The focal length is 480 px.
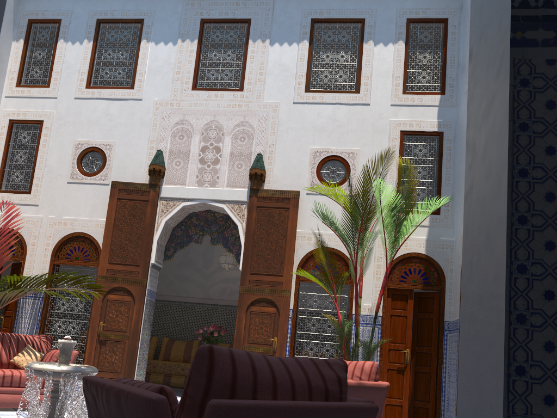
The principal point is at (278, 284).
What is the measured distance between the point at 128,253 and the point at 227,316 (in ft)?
8.27

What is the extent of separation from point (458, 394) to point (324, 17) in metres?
6.21

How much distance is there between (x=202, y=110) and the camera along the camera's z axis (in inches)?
226

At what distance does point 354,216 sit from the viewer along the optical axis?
4263mm

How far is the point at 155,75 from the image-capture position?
5910 millimetres

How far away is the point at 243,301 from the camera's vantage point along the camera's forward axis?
5.24m

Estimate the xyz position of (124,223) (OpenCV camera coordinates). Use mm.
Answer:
(-1791, -701, 5534)

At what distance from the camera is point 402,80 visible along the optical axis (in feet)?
18.1

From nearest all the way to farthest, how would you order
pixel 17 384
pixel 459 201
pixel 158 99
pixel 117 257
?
1. pixel 17 384
2. pixel 459 201
3. pixel 117 257
4. pixel 158 99

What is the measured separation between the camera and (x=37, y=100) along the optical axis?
19.9ft

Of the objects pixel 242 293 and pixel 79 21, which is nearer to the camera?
pixel 242 293

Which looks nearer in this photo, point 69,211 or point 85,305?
point 69,211

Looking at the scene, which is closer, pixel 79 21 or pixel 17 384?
pixel 17 384

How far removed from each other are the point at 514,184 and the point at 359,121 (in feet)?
17.3

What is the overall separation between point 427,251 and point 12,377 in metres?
4.22

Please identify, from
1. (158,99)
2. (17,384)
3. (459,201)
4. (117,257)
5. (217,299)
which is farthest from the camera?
(217,299)

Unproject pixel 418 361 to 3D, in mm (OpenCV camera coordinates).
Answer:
(1503, 830, 5114)

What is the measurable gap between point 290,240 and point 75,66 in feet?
11.9

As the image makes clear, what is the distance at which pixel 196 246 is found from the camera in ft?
26.0

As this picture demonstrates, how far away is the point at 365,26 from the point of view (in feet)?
18.6

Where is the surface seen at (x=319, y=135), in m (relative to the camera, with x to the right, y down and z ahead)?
(0.47, -1.73, 5.53)

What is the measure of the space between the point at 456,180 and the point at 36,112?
17.0 feet

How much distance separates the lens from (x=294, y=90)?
5.65m
